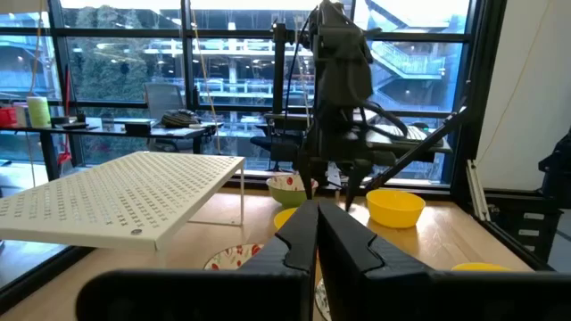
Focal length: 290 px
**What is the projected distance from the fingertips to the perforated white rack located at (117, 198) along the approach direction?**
0.201 meters more.

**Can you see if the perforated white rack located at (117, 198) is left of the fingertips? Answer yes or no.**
yes

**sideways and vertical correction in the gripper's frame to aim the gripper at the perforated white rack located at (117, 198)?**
Go 0.209 meters left and 0.096 meters down.

